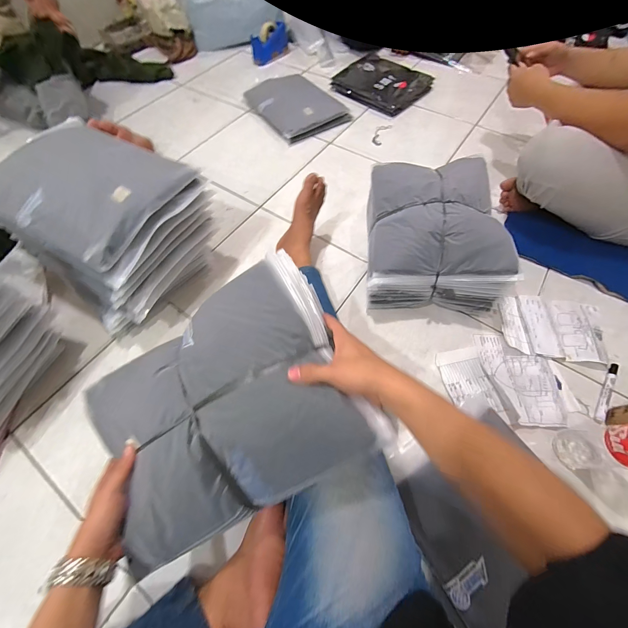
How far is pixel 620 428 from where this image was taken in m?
0.425

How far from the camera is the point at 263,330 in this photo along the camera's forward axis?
353 millimetres

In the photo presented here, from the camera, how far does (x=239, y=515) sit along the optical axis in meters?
0.349

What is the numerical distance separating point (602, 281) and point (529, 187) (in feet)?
1.096

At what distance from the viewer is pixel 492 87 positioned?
1049 millimetres

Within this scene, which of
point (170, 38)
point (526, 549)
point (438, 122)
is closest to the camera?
point (526, 549)

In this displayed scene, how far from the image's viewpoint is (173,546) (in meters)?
0.342

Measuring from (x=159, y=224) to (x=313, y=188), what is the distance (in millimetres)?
335

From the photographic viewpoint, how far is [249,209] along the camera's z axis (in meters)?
0.858

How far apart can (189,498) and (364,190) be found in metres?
0.859

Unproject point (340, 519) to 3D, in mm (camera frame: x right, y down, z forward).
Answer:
(36, 280, 372)

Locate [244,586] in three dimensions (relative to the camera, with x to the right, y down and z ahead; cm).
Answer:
(-10.2, 40.0, 40.2)

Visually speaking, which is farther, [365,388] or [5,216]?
[5,216]

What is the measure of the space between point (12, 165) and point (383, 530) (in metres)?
0.900

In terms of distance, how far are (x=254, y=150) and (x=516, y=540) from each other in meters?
1.129

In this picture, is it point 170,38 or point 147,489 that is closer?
point 147,489

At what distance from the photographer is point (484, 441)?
26.0cm

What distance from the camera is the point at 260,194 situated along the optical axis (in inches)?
34.48

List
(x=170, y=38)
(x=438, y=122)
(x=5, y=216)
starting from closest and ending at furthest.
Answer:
(x=5, y=216) → (x=438, y=122) → (x=170, y=38)

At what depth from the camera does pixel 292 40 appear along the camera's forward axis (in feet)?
4.014

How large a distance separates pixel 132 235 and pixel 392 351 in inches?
22.46

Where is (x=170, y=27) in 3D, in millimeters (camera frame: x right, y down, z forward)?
(-580, -1158, 1107)
